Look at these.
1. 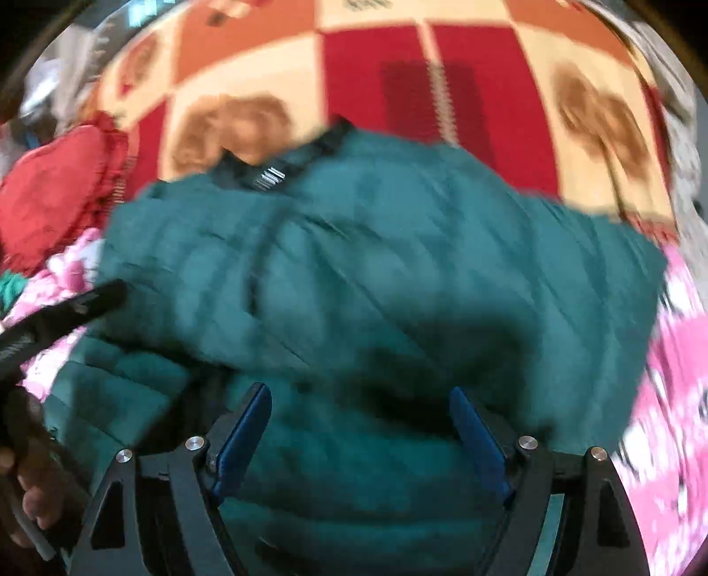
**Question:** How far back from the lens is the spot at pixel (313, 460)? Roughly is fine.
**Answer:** I'd say 0.12 meters.

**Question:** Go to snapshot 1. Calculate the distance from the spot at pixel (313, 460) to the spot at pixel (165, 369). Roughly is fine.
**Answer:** Best guess: 0.12 meters.

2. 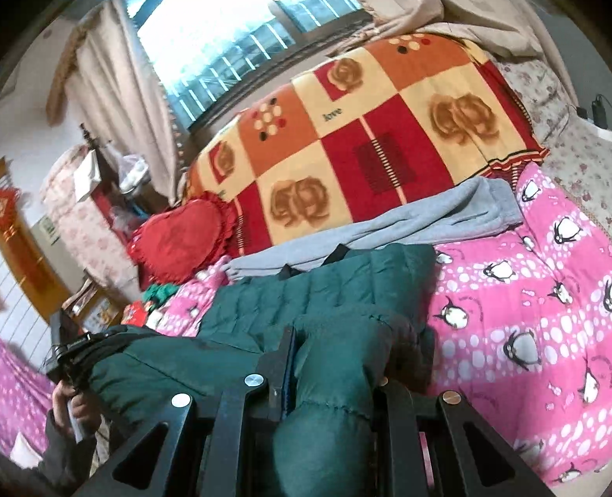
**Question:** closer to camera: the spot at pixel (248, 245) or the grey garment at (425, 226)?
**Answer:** That would be the grey garment at (425, 226).

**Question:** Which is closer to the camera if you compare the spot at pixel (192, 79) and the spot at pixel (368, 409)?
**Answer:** The spot at pixel (368, 409), it seems.

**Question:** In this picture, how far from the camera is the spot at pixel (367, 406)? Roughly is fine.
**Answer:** It's 0.07 meters away.

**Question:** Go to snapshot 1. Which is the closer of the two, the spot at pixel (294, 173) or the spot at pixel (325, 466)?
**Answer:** The spot at pixel (325, 466) is in front.

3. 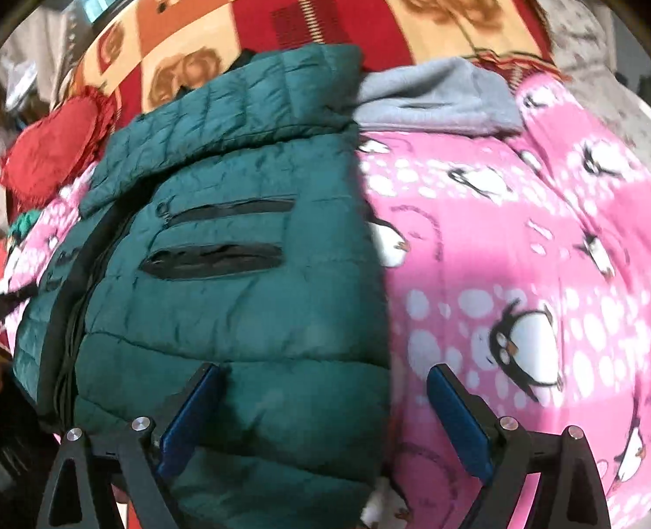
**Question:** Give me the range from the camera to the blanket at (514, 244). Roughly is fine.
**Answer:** About 0.14 meters.

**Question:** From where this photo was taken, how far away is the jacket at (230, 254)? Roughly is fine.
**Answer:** 0.14 meters or so.

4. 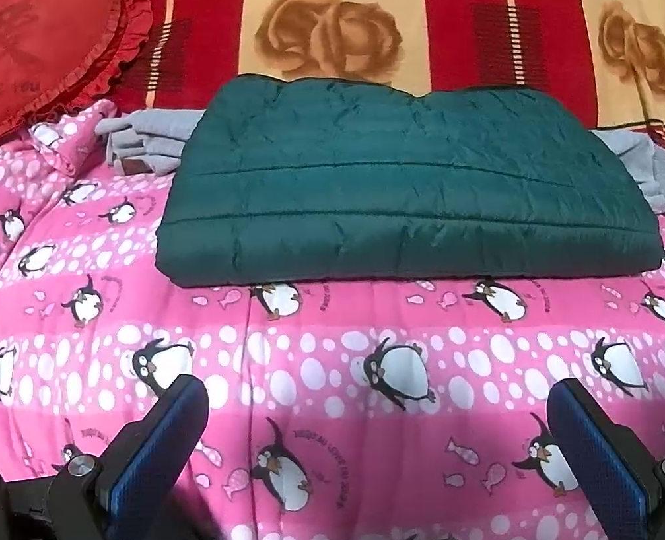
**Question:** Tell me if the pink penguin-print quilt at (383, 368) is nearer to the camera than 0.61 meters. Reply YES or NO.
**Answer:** YES

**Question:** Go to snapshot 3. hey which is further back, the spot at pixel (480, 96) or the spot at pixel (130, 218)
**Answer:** I think the spot at pixel (480, 96).

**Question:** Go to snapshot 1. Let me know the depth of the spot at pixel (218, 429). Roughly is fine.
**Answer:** Close to 0.08 meters.

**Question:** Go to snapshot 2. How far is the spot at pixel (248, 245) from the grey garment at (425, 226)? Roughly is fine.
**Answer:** Straight line: 0.54 meters.

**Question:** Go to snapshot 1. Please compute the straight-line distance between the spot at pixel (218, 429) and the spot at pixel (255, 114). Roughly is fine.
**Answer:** It comes to 0.35 meters.

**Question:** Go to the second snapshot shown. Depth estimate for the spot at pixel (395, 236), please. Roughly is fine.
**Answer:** It's roughly 0.49 meters from the lens.

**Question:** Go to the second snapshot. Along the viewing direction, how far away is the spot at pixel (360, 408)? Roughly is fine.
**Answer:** It's 0.06 meters away.

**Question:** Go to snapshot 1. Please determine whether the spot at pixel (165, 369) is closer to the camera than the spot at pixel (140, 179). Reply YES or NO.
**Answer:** YES

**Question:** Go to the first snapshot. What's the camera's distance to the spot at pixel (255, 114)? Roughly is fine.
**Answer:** Depth: 0.26 meters.

